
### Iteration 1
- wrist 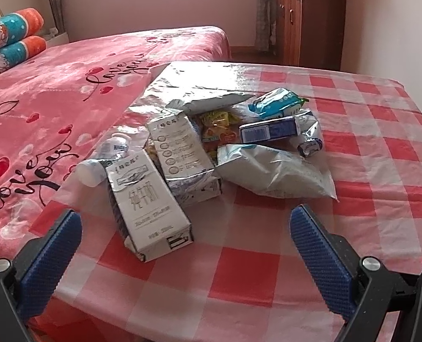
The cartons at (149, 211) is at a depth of 24.3 cm.

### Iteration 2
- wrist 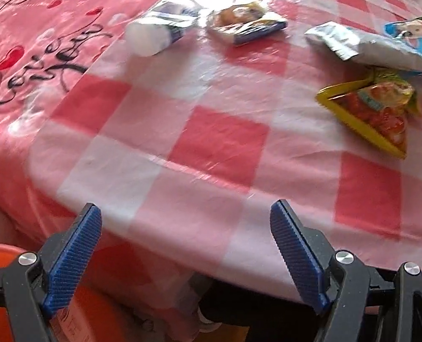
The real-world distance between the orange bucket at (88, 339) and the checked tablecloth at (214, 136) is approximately 18.8 cm.

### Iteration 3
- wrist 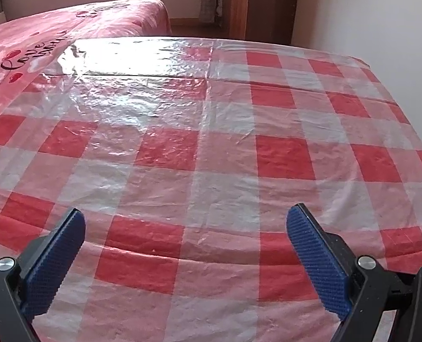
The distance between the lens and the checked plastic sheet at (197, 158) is 24.2 cm.
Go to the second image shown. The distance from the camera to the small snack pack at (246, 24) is 22.7 cm.
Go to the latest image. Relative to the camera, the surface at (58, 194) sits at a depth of 20.2 cm.
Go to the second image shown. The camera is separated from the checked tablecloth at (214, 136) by 17.5 cm.
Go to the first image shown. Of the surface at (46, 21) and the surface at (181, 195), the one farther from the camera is the surface at (46, 21).
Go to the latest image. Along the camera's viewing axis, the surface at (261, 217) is 20.2 cm out.
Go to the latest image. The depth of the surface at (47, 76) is 33.6 cm.
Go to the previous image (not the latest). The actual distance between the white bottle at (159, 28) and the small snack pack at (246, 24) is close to 9.1 cm.
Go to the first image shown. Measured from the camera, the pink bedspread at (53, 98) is 78.6 cm away.
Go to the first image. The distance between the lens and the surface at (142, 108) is 45.3 cm.
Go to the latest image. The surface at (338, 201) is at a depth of 21.5 cm.
